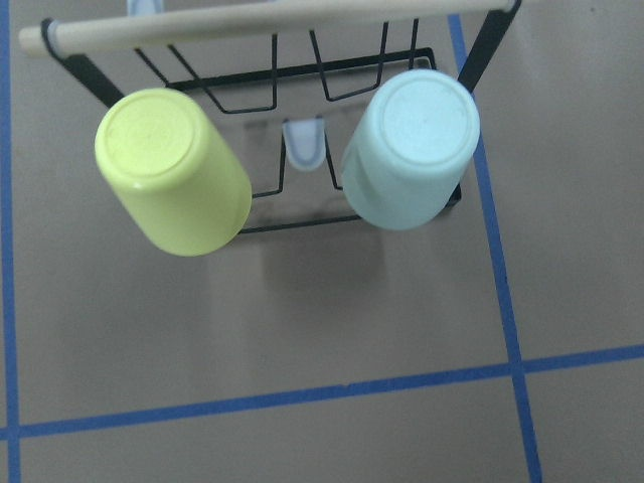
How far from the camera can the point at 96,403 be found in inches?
14.37

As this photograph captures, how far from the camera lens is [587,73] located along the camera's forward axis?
382 millimetres

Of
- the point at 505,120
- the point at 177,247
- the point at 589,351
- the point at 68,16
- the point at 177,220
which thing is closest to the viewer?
the point at 177,220

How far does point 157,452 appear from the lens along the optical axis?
1.175 feet

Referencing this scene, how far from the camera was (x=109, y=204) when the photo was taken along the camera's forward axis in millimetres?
384

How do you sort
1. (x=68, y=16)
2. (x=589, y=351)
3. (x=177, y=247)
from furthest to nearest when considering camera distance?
(x=68, y=16) > (x=589, y=351) > (x=177, y=247)

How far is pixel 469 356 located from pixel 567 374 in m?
0.073

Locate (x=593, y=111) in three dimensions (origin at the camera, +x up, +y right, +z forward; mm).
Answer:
(107, 219, 377)

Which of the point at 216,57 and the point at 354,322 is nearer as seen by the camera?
the point at 354,322

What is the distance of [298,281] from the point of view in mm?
369

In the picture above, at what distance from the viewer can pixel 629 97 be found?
37.7 centimetres

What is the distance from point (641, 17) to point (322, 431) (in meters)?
0.426

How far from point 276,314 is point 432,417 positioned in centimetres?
14.1

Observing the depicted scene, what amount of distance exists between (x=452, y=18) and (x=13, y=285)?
426 mm

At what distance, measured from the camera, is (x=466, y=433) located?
0.349 meters

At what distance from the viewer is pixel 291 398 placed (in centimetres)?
35.9

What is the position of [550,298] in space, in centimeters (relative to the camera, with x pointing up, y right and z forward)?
(-4.2, 17.6, 35.9)

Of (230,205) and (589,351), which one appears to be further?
(589,351)

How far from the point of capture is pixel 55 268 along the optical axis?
1.246 feet

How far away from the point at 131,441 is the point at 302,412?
135 millimetres

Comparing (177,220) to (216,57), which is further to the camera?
(216,57)

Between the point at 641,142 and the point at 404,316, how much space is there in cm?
23.6

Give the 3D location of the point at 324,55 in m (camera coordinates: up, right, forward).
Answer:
(0.159, 0.002, 0.395)
